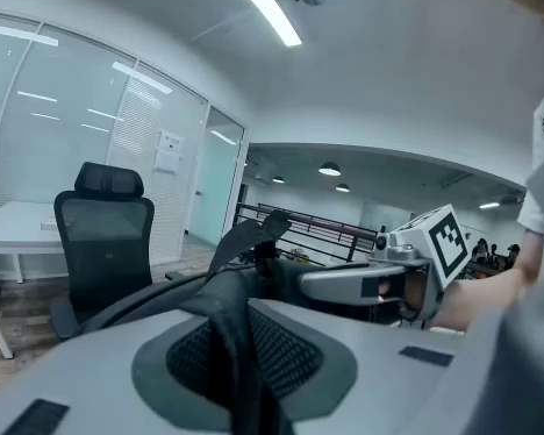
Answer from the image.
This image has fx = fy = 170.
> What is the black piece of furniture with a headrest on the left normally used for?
Sitting at a desk
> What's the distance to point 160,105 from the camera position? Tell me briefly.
It's 1.49 m away.
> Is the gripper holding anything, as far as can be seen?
Nothing can clearly be seen in its grip
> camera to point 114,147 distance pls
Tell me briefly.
1.19 m.
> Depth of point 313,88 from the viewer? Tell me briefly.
Its depth is about 2.46 m.
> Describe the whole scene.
This is an indoor office space seen through a wide-angle lens, with glass partitions and blinds on the left and a dark railing in the background. A black mesh office chair stands by a white table, and a person's arm reaches in from the right near a device with a black-and-white square marker. A pale grey surface with dark mesh and a black strap fills the foreground.
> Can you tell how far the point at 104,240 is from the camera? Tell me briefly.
0.62 m from the camera.
